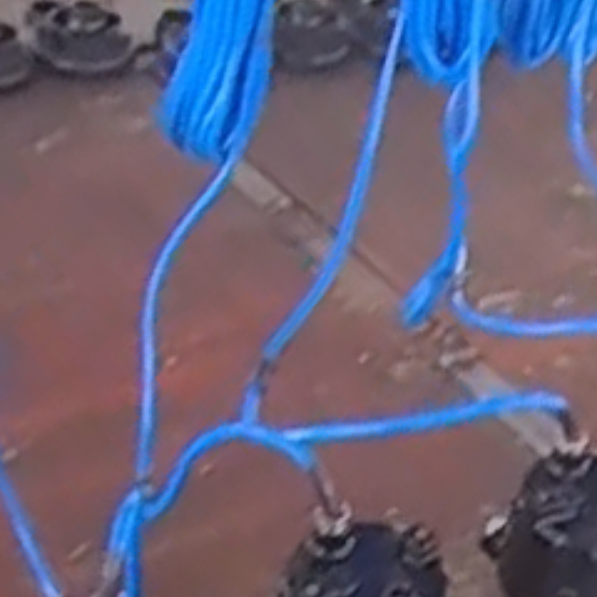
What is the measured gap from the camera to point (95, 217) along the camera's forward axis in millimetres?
1475

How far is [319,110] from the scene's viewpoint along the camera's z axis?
5.711 ft

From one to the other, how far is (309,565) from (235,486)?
1.243 ft

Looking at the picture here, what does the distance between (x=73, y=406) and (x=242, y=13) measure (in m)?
0.393

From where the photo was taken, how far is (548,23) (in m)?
1.044

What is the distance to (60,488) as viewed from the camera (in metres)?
1.161

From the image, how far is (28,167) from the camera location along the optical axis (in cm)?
151.5

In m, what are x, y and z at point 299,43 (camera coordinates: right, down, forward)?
(0.001, -0.300, 1.711)

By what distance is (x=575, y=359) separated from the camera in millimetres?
1302

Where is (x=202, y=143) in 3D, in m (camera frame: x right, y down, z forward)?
(-0.062, -0.101, 0.947)

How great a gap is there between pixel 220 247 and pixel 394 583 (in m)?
0.631

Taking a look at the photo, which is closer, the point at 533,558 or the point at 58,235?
the point at 533,558

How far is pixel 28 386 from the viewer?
46.07 inches

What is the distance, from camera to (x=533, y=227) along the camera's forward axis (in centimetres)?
157.3

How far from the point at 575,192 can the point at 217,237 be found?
0.457 m

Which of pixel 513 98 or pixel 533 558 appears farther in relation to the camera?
pixel 513 98

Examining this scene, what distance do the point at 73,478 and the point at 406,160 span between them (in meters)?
0.449

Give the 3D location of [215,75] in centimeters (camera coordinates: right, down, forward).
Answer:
(-5.2, -14.1, 92.4)

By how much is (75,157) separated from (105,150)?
3.7 centimetres

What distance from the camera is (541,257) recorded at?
158.8cm
